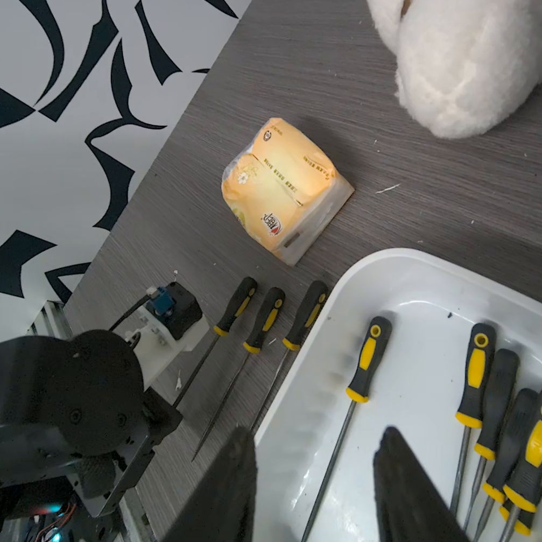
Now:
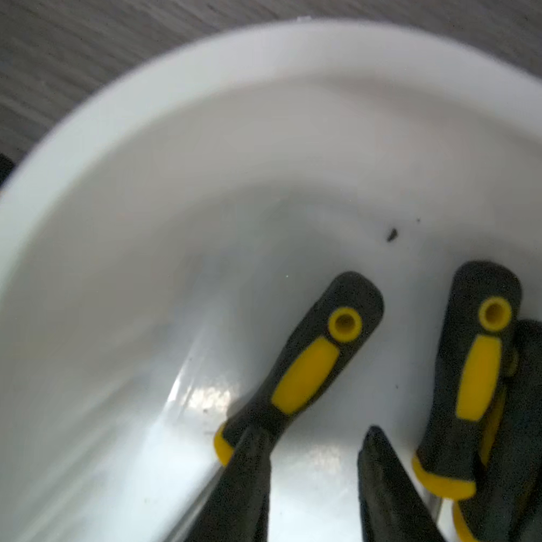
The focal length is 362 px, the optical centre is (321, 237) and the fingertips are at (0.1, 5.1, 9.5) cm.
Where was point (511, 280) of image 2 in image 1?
[489, 328]
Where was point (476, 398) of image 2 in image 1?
[475, 377]
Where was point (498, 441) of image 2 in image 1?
[487, 397]
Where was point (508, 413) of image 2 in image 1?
[489, 383]
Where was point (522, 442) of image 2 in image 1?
[494, 396]
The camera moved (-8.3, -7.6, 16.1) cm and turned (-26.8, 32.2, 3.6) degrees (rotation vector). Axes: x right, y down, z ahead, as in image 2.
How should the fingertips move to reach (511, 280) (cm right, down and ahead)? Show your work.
Same point in image 1: (489, 328)
Lens distortion: small
Without the rotation = (489, 328) rotated by (26.8, -32.2, -3.6) degrees = (271, 147)
Parallax in x = 271 − 511 = -240 px
Pixels from centre = 271 − 321 = -50 px
Depth = (focal length × move right − pixels from centre × move ahead) ÷ parallax = (362 × (-8.3) − (-50) × 16.1) ÷ (-240) = (-3004.6 − (-805)) ÷ (-240) = -2199.6 ÷ (-240) = 9.2 cm
Right of the camera = (x − centre x) × depth ÷ focal length = (511 − 321) × 9.2 ÷ 362 = 4.8 cm
Down from the camera = (y − centre y) × depth ÷ focal length = (280 − 237) × 9.2 ÷ 362 = 1.1 cm
Offset = (right, down, depth) − fingertips = (4.8, 1.1, 9.2) − (0.1, 5.1, 9.5) = (4.7, -4.0, -0.3) cm
Between the fingers? no
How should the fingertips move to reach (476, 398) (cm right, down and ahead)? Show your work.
Same point in image 1: (475, 377)
Lens distortion: small
Without the rotation = (475, 377) rotated by (26.8, -32.2, -3.6) degrees = (259, 191)
Parallax in x = 259 − 476 = -217 px
Pixels from centre = 259 − 321 = -62 px
Depth = (focal length × move right − pixels from centre × move ahead) ÷ parallax = (362 × (-8.3) − (-62) × 16.1) ÷ (-217) = (-3004.6 − (-998.2)) ÷ (-217) = -2006.4 ÷ (-217) = 9.2 cm
Right of the camera ≈ 4.0 cm
Down from the camera ≈ 3.8 cm
Offset = (right, down, depth) − fingertips = (4.0, 3.8, 9.2) − (0.1, 5.1, 9.5) = (3.9, -1.3, -0.3) cm
Between the fingers? maybe
